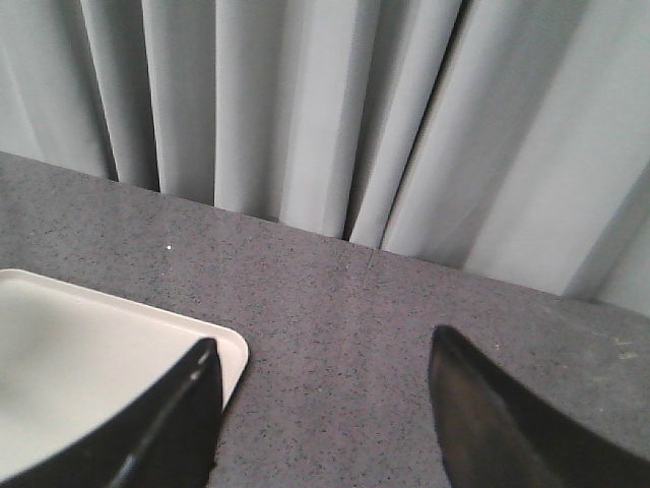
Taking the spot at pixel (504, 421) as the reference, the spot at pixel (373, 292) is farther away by 52.7 centimetres.
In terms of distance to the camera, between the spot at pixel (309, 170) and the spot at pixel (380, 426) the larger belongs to the spot at pixel (309, 170).
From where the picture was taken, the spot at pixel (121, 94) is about 65.3 centimetres away.
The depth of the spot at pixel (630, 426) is 49.5 centimetres.
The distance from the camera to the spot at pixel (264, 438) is 44.1 centimetres.
